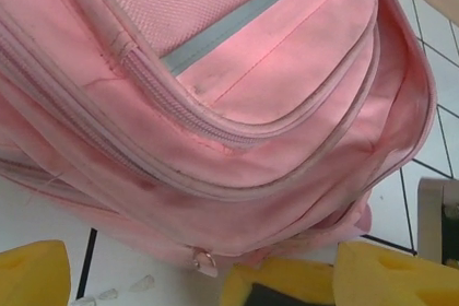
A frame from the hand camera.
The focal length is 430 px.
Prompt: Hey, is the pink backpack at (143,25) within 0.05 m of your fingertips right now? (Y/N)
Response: N

